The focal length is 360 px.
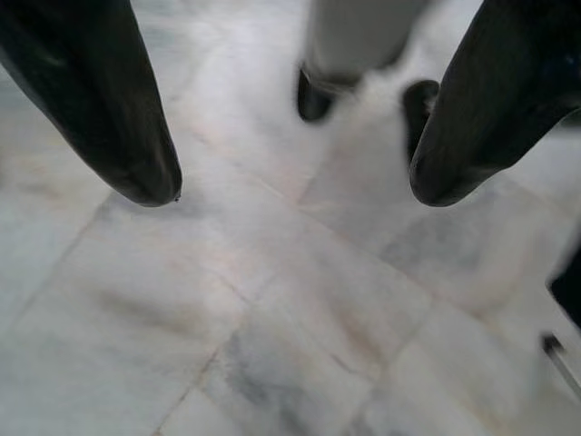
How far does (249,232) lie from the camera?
2.022 ft

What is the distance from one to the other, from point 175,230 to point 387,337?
0.42 meters

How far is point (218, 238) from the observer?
61.5 centimetres

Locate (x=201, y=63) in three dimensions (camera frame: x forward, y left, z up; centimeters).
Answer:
(59.5, 15.0, 26.9)

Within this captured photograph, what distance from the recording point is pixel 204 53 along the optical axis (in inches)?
23.41

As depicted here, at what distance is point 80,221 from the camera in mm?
613

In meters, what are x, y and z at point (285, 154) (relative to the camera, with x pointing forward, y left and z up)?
(0.607, 0.009, 0.117)

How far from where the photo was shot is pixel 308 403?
2.090 feet

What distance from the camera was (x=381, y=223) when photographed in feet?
2.04

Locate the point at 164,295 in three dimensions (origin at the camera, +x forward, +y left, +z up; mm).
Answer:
(620, 219, -124)

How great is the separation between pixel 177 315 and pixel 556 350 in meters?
0.68

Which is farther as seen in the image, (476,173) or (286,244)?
(286,244)

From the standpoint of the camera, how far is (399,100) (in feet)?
1.98

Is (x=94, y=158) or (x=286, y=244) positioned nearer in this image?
(x=94, y=158)

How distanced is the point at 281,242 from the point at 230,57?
0.32 meters

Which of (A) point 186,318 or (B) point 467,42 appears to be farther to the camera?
(A) point 186,318

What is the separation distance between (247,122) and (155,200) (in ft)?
1.75

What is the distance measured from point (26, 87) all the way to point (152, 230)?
0.58m

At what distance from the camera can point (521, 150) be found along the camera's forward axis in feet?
0.24

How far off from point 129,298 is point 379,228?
452 millimetres

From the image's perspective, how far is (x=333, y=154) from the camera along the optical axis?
0.61 meters
